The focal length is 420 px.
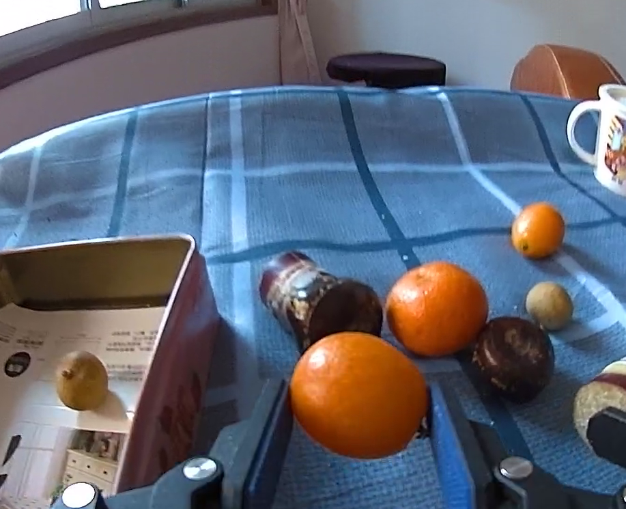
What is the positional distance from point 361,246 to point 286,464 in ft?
0.507

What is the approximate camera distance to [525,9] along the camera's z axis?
1.824 metres

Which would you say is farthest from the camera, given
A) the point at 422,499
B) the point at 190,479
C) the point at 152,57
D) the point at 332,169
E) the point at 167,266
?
the point at 152,57

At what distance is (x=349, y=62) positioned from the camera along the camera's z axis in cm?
193.7

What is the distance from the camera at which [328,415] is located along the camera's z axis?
0.338 feet

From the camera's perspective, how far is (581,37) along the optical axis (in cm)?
176.8

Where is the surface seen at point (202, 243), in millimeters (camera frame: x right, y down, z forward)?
(-75, -8, 278)

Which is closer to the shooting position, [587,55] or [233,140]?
[233,140]

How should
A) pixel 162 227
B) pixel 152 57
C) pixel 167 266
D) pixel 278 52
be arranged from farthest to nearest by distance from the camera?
pixel 278 52 > pixel 152 57 > pixel 162 227 > pixel 167 266

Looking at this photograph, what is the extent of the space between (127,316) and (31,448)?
3.67 inches

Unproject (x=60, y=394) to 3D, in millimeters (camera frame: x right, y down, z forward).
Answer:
(-114, 59, 153)

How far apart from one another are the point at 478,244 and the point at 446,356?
0.105 m

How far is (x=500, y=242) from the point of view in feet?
0.861

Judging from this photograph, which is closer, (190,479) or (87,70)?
(190,479)

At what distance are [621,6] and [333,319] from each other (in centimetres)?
261.9

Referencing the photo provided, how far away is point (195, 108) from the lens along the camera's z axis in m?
0.375

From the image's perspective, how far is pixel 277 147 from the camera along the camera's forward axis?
35.3 cm

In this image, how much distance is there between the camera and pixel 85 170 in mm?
339

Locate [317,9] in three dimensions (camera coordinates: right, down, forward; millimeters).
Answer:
(-8, -1505, 2249)

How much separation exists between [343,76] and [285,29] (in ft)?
1.807

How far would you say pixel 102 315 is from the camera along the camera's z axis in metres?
0.219

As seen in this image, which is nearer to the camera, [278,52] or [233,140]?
[233,140]

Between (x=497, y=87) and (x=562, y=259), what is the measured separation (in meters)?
2.327
